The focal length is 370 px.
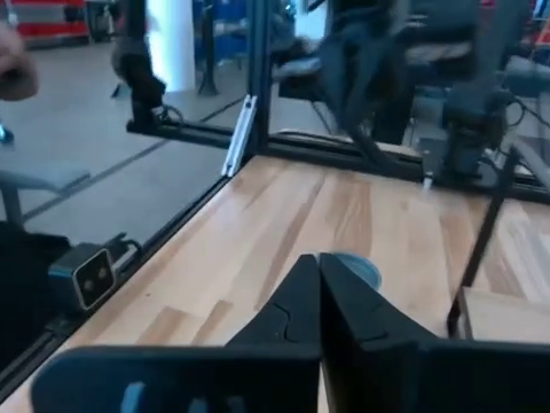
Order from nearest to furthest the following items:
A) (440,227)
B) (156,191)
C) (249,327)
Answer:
(249,327)
(440,227)
(156,191)

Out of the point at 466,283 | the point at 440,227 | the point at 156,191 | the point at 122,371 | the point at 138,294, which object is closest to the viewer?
the point at 122,371

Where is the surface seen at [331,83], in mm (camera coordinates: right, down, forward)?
(51, -110, 334)

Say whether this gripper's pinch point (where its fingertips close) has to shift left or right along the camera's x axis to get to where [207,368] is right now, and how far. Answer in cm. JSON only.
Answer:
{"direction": "left", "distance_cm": 1.7}

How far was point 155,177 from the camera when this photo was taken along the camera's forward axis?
2606 millimetres

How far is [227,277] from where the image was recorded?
0.398m

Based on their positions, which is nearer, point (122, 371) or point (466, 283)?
point (122, 371)

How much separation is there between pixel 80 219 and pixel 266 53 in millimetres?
1824

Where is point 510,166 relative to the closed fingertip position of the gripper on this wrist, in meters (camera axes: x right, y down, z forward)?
(0.166, -0.049, 0.168)

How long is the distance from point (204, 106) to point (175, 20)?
37.31 inches

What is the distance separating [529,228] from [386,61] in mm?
378

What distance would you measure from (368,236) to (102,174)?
8.195 feet

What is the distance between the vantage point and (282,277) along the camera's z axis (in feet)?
1.327

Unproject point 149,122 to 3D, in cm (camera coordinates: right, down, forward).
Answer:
(-26.2, -17.5, 77.4)

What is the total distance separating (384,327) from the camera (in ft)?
0.209

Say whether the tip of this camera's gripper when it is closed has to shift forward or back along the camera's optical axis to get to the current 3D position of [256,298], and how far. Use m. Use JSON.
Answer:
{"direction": "forward", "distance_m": 0.262}

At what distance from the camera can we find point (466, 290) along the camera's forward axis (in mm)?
331

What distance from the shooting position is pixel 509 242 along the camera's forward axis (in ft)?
1.626

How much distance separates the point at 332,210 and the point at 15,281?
0.401 m

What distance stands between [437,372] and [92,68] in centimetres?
624.6

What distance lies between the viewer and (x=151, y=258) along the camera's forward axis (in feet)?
1.367

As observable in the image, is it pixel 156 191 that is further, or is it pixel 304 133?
pixel 156 191

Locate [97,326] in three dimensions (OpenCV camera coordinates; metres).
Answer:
(-0.157, 0.106, 0.326)

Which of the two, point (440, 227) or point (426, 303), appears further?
point (440, 227)

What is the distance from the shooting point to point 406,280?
1.351 ft

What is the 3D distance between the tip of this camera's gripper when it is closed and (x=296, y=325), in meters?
0.046

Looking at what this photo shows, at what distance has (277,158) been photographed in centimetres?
70.7
